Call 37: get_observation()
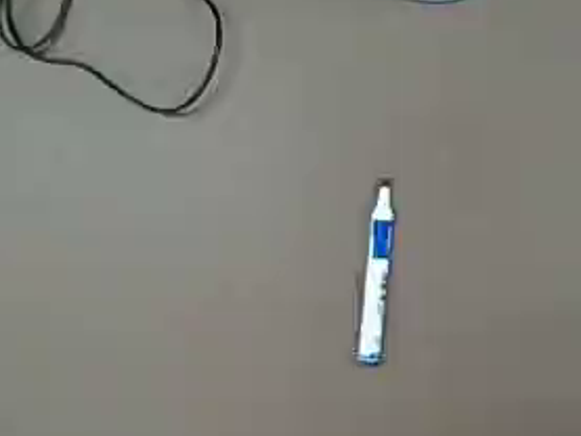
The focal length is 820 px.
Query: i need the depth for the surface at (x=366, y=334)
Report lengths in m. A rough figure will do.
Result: 0.59
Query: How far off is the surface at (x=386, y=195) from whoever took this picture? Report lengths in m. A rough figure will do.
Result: 0.60
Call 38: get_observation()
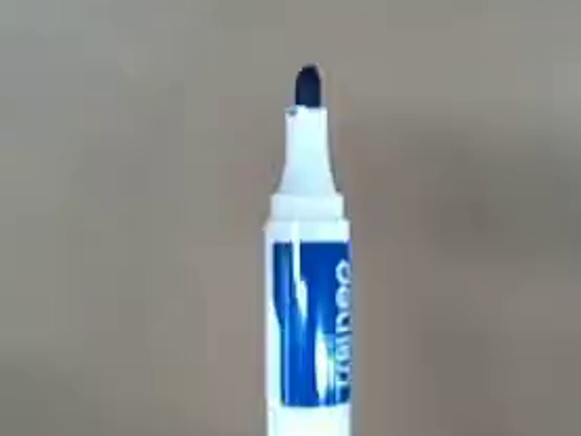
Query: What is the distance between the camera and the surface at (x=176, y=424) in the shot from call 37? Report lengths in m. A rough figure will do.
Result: 0.62
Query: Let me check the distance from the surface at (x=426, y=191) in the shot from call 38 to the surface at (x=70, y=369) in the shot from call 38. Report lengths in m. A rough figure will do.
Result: 0.11
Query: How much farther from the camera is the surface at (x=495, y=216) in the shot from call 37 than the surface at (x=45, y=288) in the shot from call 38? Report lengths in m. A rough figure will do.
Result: 0.36
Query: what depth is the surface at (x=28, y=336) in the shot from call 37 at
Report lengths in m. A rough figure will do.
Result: 0.63
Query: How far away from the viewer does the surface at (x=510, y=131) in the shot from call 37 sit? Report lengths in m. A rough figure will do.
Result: 0.59
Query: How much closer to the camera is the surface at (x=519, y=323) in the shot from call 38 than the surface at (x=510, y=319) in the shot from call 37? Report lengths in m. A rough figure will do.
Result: 0.36
